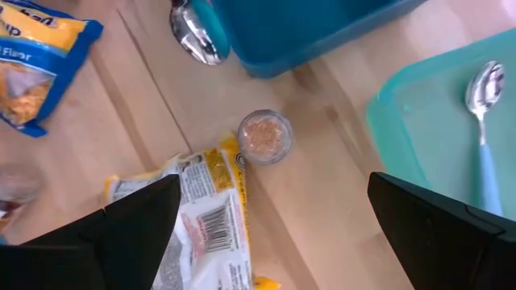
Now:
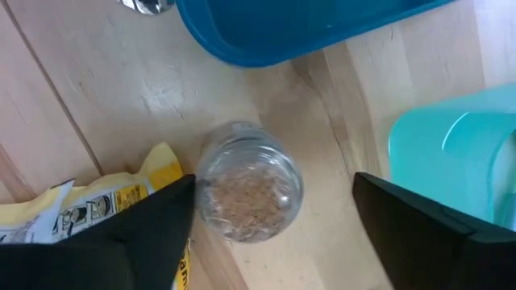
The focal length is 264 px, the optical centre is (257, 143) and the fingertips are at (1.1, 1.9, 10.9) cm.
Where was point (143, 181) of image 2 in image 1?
[216, 146]
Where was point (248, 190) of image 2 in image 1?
[262, 129]
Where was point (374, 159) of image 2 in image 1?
[361, 134]
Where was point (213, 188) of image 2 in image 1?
[246, 128]
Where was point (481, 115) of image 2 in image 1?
[394, 78]
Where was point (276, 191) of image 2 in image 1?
[276, 129]
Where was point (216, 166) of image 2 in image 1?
[247, 120]
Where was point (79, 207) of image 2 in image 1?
[186, 161]
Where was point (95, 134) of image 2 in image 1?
[189, 132]
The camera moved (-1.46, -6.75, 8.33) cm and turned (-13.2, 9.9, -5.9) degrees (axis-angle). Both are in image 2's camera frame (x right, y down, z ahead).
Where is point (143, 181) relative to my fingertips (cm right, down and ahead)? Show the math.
Same point in image 1: (216, 146)
Lens distortion: small
With the camera's turn undone = (216, 146) rotated by (13.2, -9.9, 5.9) degrees = (169, 76)
Shift in y = 76 − 181 = -105 px
Pixels from centre = 76 − 143 = -67 px
Depth = (focal length × move down − pixels from centre × move ahead) ÷ shift = (264 × (-6.75) − (-67) × 8.33) ÷ (-105) = (-1782 − (-558.11)) ÷ (-105) = -1223.89 ÷ (-105) = 11.7 cm
Right of the camera = (x − centre x) × depth ÷ focal length = (143 − 257) × 11.7 ÷ 264 = -5.1 cm
Down from the camera = (y − centre y) × depth ÷ focal length = (181 − 143) × 11.7 ÷ 264 = 1.7 cm
Offset = (right, down, depth) − fingertips = (-5.1, 1.7, 11.7) − (1.1, 1.9, 10.9) = (-6.2, -0.2, 0.8) cm
Between the fingers? no
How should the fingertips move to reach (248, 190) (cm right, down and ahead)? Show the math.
Same point in image 1: (262, 129)
Lens distortion: small
With the camera's turn undone = (262, 129) rotated by (13.2, -9.9, 5.9) degrees = (220, 64)
Shift in y = 64 − 190 = -126 px
Pixels from centre = 64 − 143 = -79 px
Depth = (focal length × move down − pixels from centre × move ahead) ÷ shift = (264 × (-6.75) − (-79) × 8.33) ÷ (-126) = (-1782 − (-658.07)) ÷ (-126) = -1123.93 ÷ (-126) = 8.9 cm
Right of the camera = (x − centre x) × depth ÷ focal length = (248 − 257) × 8.9 ÷ 264 = -0.3 cm
Down from the camera = (y − centre y) × depth ÷ focal length = (190 − 143) × 8.9 ÷ 264 = 1.6 cm
Offset = (right, down, depth) − fingertips = (-0.3, 1.6, 8.9) − (1.1, 1.9, 10.9) = (-1.4, -0.3, -2.0) cm
Between the fingers? yes
